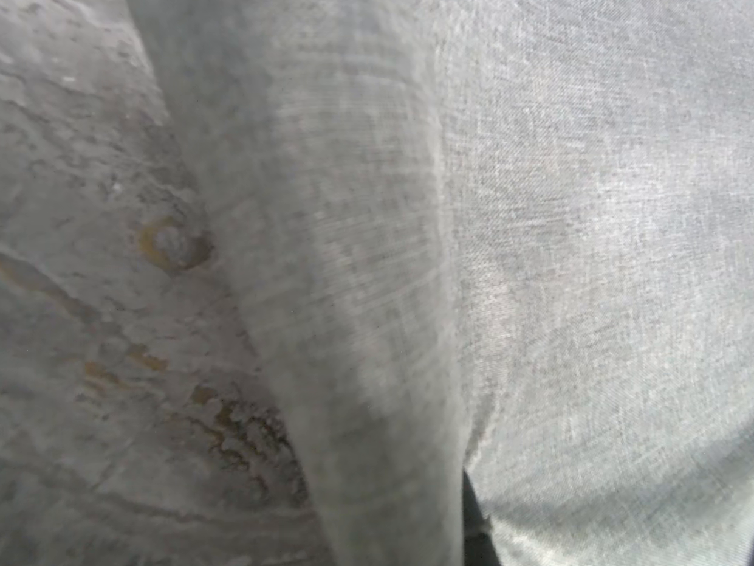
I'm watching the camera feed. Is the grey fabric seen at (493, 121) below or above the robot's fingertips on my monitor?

Above.

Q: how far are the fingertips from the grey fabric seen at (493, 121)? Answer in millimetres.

84 millimetres.

